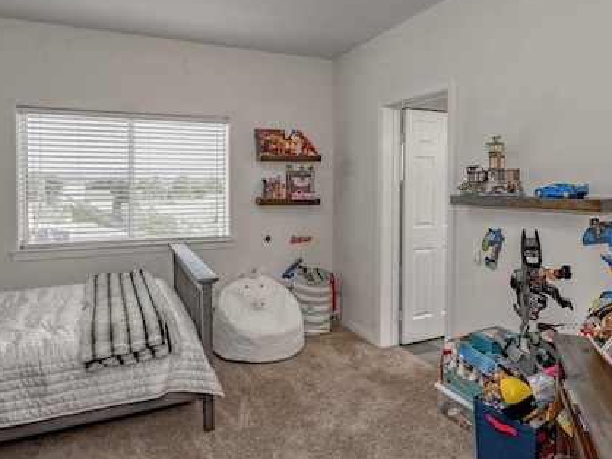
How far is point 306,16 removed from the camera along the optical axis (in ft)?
11.0

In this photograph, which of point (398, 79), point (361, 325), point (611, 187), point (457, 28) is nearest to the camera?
point (611, 187)

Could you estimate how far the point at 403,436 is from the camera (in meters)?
2.56

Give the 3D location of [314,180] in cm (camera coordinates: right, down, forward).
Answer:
(9, -47, 450)

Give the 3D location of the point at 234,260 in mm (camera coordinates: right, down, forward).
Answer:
(-628, 270, 4288)

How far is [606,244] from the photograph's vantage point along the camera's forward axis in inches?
82.1

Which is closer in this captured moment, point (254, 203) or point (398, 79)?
point (398, 79)

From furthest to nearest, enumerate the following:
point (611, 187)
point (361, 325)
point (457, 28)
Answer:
point (361, 325) > point (457, 28) > point (611, 187)

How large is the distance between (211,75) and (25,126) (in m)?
1.47

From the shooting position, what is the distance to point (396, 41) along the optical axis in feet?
11.5

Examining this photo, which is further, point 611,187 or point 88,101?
point 88,101

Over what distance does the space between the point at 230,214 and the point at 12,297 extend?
172 cm

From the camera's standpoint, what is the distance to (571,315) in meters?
2.29

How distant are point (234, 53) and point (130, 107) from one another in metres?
1.00

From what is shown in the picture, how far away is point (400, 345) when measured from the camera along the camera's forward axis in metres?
3.94

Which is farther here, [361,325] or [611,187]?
[361,325]

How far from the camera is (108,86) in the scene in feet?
12.3

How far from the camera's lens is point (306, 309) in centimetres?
420

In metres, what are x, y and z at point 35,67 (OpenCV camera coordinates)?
(-1.99, -1.20, 3.54)

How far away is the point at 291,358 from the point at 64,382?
169 cm

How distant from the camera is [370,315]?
4.02m

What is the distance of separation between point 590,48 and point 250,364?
2.86 metres

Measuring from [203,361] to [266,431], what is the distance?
50 cm
